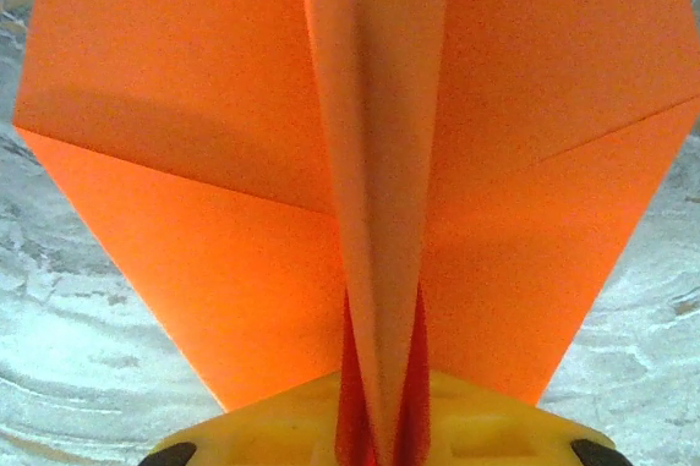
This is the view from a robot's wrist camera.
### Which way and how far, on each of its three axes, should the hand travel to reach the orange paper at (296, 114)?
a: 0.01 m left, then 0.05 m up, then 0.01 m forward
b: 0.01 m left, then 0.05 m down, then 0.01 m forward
a

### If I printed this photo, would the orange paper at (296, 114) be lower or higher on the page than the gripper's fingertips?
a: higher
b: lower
a

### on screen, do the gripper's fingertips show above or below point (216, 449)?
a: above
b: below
a

